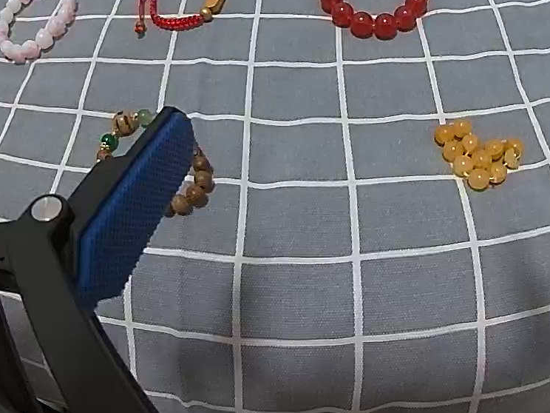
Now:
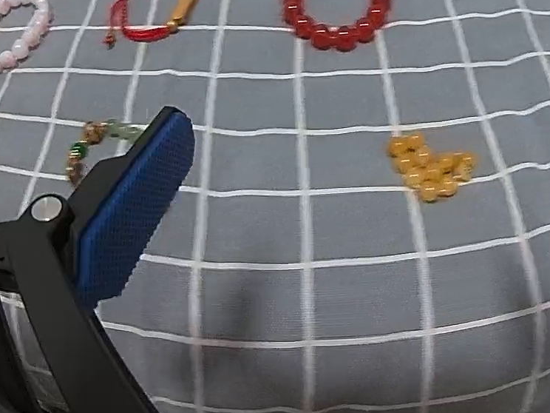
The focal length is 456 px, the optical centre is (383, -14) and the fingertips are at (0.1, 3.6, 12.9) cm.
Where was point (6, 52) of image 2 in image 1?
[29, 42]
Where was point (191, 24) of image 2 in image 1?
[225, 13]
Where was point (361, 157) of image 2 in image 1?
[408, 145]
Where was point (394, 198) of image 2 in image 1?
[443, 187]
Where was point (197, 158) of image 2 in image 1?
[237, 149]
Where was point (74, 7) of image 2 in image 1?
out of view
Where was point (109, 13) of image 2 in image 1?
[138, 2]
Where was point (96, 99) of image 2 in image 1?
[126, 89]
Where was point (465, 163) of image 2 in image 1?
[513, 150]
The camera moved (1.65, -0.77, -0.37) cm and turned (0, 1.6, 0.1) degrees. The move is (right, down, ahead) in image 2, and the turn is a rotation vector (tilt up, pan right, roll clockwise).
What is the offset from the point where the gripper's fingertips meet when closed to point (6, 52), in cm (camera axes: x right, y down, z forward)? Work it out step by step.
In image 1: (29, 42)
Lens distortion: too large to triangulate
Depth ≈ 21.6 cm
Right of the camera ≈ -24.3 cm
Down from the camera ≈ 4.2 cm
From the fingertips = (right, down, depth) - fingertips = (-24.3, 4.2, 21.6) - (0.1, 3.6, 12.9) = (-24.4, 0.6, 8.7) cm
Between the fingers? no
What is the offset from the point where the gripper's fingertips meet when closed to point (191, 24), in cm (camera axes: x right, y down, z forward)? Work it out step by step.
In image 1: (225, 13)
Lens distortion: too large to triangulate
Depth ≈ 26.6 cm
Right of the camera ≈ -12.0 cm
Down from the camera ≈ 2.4 cm
From the fingertips = (right, down, depth) - fingertips = (-12.0, 2.4, 26.6) - (0.1, 3.6, 12.9) = (-12.1, -1.2, 13.7) cm
Between the fingers? no
